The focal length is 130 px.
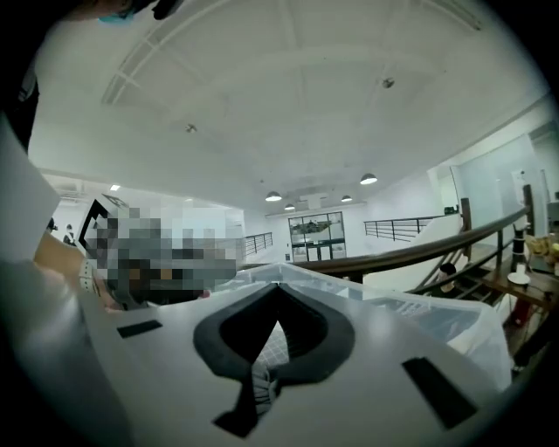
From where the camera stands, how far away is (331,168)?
188.85 inches

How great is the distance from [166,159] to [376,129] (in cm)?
527.7

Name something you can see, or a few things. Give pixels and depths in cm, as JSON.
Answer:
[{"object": "dark handrail", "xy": [395, 253], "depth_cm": 51.3}]

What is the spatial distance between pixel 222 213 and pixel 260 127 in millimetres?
4320

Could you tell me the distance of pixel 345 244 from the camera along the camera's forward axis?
726.3cm

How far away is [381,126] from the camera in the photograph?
2.583 m

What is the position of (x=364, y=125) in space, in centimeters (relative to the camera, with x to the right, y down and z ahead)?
(218.6, -250.9, 266.8)

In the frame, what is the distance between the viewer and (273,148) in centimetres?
353.0

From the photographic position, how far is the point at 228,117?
2.237m

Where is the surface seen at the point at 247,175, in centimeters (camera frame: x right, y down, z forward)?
(-127.5, -168.9, 474.1)

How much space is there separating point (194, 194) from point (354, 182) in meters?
6.582

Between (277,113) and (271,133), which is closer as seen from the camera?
(277,113)

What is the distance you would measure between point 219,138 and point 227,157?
0.815 metres

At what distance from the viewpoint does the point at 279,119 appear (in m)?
2.543

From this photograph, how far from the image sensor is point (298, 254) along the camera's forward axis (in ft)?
25.909

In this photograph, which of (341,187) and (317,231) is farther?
(317,231)

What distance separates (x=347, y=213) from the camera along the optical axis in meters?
7.336

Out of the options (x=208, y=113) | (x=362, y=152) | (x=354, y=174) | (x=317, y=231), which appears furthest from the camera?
(x=317, y=231)
